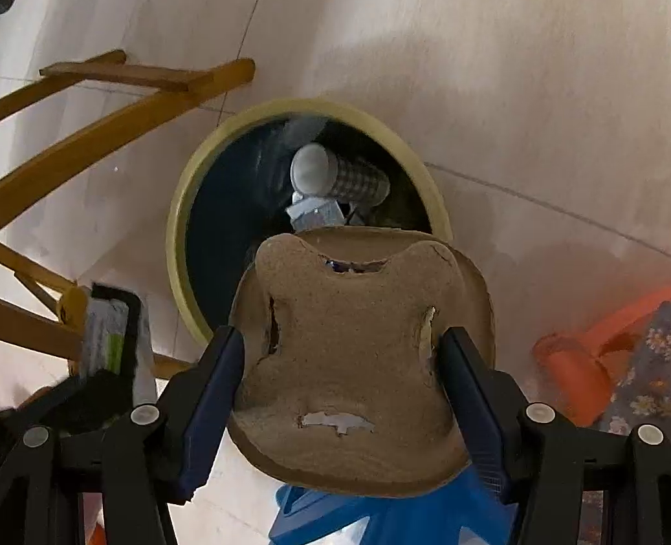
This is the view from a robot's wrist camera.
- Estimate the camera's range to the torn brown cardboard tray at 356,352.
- It's 11.5 centimeters away.
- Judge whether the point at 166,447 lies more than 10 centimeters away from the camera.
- Nope
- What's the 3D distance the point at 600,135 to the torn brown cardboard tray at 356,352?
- Just about 51.3 centimeters.
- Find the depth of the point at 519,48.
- The point at 519,48 sits about 43.7 centimeters away.
